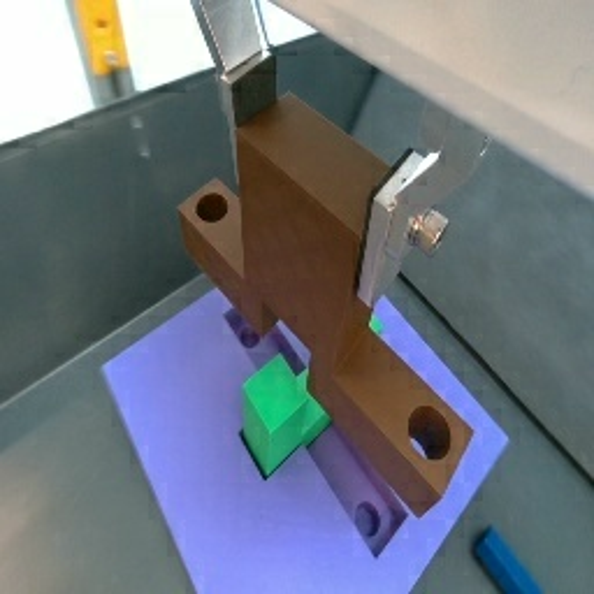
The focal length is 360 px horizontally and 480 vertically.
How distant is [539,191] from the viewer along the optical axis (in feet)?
1.150

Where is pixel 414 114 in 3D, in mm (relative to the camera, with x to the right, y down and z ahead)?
(144, -159, 420)

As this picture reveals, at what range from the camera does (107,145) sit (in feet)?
0.980

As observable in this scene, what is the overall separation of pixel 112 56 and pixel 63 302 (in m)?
0.169

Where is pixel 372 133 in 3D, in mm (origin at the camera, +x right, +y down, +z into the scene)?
(102, -153, 450)

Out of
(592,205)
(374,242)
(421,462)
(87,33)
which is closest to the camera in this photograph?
(374,242)

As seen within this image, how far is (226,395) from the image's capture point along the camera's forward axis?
279 mm

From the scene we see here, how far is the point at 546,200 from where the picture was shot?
34.7 centimetres

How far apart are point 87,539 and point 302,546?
166 mm

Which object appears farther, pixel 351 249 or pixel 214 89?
pixel 214 89

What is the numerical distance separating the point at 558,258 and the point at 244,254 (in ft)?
1.053

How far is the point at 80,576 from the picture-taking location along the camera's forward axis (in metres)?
0.259

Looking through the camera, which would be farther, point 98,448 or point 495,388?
point 495,388

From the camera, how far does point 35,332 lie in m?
0.312

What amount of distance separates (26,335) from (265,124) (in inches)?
11.14

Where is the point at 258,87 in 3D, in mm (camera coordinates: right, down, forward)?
(-12, -61, 140)

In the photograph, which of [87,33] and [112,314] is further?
[112,314]

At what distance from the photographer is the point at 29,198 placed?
0.275 metres

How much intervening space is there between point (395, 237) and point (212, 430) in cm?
19.8

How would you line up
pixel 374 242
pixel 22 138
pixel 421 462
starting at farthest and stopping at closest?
pixel 22 138
pixel 421 462
pixel 374 242

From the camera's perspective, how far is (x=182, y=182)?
351 millimetres

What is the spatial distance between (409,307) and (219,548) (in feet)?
0.910

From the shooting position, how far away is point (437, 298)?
0.400 meters
